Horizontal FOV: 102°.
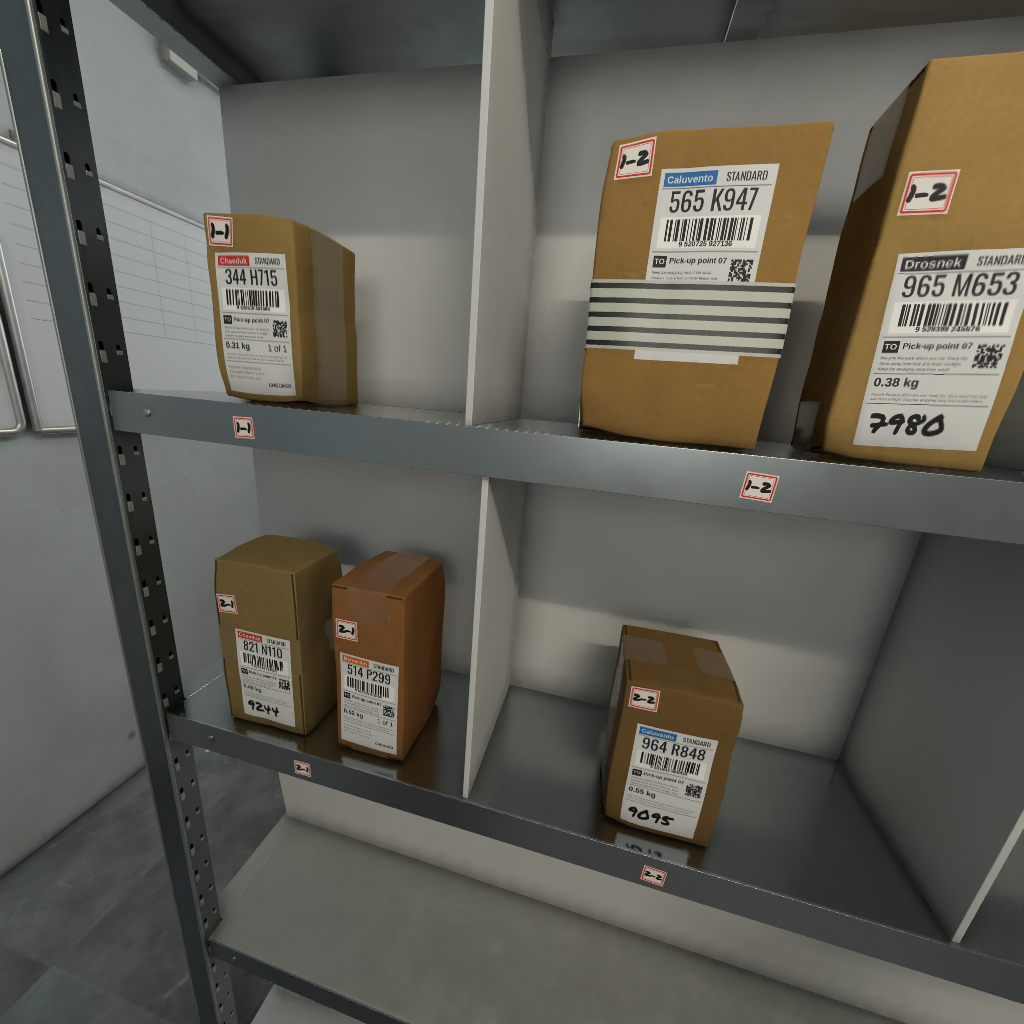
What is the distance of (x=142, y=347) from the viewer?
3.804ft

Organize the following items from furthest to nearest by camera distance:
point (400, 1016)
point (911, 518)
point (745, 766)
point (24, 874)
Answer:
1. point (24, 874)
2. point (400, 1016)
3. point (745, 766)
4. point (911, 518)

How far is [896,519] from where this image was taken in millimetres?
272

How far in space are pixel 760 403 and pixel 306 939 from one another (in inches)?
37.01

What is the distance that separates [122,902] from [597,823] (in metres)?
1.35

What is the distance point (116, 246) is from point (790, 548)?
165.1cm

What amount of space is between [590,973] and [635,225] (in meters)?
0.95

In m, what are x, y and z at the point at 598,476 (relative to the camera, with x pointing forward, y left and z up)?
(0.310, -0.066, 0.027)

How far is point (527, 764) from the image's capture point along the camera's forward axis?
1.555 ft

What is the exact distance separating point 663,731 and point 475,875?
592mm

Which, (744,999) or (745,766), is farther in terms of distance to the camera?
(744,999)

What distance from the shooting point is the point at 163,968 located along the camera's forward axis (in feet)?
2.94

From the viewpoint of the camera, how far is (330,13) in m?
0.41

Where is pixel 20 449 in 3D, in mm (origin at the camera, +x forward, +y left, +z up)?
(956, 1147, 146)

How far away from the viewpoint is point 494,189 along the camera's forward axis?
303 millimetres

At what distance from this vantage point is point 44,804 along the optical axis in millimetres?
1095

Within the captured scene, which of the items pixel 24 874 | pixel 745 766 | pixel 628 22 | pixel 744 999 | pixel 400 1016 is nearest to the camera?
pixel 628 22

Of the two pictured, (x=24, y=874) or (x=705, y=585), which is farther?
(x=24, y=874)

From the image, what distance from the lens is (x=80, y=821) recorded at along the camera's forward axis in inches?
45.91

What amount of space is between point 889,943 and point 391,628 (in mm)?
517

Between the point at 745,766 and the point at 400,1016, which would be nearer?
the point at 745,766

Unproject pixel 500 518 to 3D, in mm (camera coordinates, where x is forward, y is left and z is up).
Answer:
(396, 11, -6)

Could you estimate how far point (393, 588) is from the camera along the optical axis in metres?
0.42
